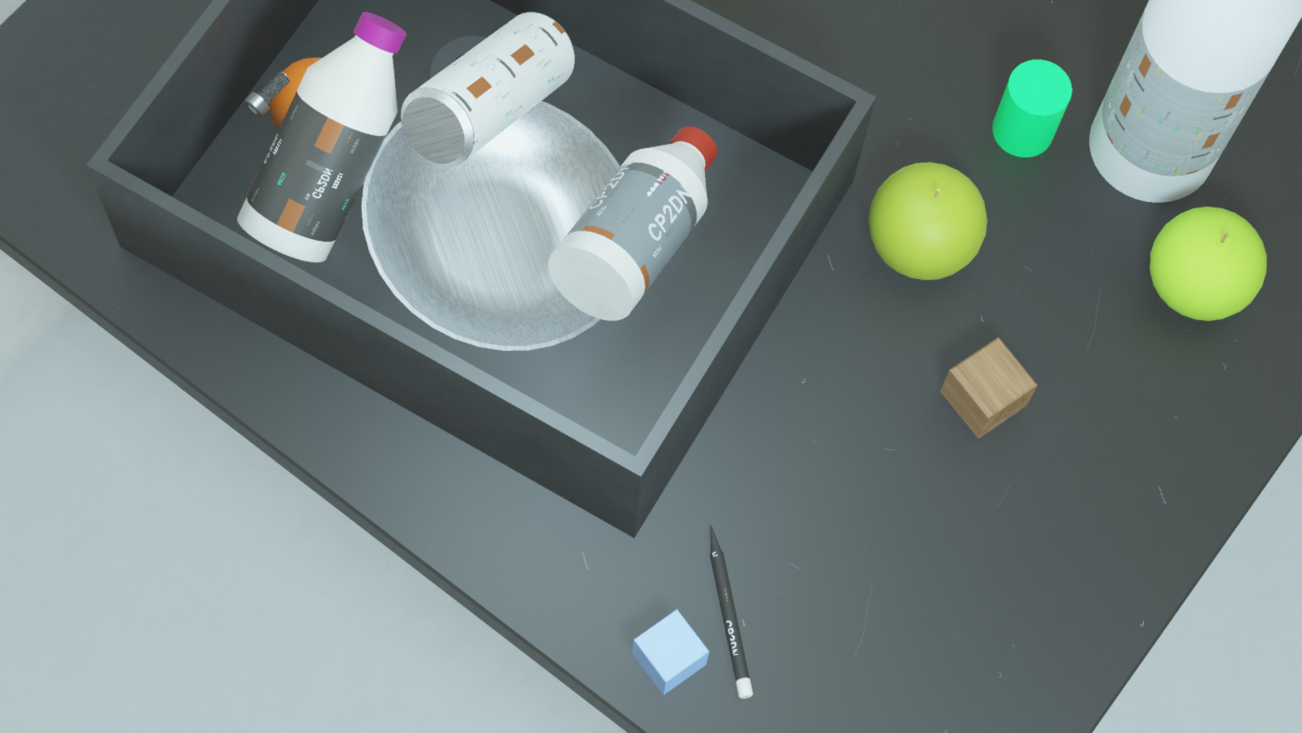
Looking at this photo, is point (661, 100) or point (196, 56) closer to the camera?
point (196, 56)

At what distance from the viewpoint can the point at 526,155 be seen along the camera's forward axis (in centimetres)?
151.0

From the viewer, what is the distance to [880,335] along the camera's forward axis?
1.52m

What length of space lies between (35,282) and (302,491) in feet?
1.08

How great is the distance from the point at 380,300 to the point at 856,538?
352 millimetres

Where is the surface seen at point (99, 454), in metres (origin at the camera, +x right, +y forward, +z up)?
(-0.549, 2.260, -0.087)

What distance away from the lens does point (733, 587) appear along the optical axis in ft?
4.77

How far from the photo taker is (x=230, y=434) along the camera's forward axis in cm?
227.3

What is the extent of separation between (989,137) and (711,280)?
0.743ft

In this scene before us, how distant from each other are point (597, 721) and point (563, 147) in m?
0.83

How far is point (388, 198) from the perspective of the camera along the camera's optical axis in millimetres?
1464

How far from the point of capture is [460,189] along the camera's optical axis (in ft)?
4.90

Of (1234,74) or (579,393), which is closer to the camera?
(1234,74)

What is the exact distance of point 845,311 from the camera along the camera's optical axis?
5.017ft

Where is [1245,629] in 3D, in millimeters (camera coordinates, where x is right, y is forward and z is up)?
(586, 2239, -259)

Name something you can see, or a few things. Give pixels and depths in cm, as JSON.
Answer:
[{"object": "cube", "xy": [670, 652], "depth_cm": 140.1}, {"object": "bottle", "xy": [325, 144], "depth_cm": 140.5}]

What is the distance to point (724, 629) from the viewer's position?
1.44 metres
